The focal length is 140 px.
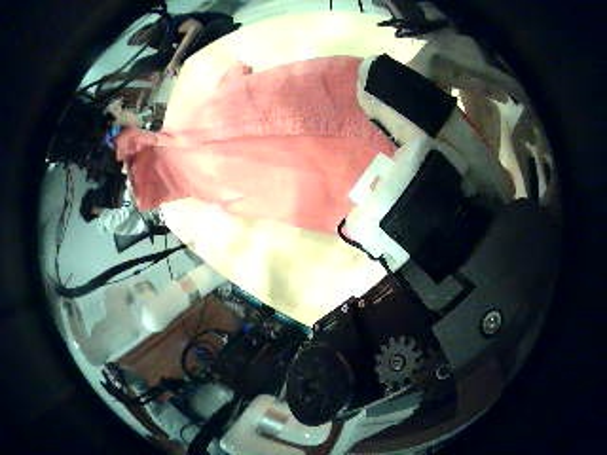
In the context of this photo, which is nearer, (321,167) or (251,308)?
(321,167)

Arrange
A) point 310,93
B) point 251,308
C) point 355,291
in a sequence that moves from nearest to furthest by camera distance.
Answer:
1. point 310,93
2. point 355,291
3. point 251,308

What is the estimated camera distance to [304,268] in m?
0.27

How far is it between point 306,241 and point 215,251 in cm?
28.6

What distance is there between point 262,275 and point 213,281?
229 millimetres

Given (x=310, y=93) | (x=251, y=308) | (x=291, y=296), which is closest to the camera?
(x=310, y=93)

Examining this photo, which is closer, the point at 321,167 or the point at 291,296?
the point at 321,167

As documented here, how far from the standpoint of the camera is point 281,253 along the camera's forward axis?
28.2 centimetres

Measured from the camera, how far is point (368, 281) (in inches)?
8.98

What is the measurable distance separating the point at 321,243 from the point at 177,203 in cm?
51.0

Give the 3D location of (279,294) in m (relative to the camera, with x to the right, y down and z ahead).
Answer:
(-0.046, 0.171, 0.321)

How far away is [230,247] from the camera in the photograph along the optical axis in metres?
0.34

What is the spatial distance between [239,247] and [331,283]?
22.1 centimetres

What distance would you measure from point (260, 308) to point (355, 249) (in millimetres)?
406

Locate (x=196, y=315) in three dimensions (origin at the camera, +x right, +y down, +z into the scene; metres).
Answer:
(-1.135, 1.019, 1.184)

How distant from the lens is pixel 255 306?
46.5 cm

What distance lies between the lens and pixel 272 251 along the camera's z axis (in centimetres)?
29.0

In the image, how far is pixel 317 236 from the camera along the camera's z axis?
243mm

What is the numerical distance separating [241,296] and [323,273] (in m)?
0.38

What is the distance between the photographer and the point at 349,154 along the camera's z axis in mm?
187

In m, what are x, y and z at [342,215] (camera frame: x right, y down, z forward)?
(0.068, -0.013, 0.216)

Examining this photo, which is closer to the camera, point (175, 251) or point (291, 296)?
point (291, 296)

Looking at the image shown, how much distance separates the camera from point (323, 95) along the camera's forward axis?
6.46 inches
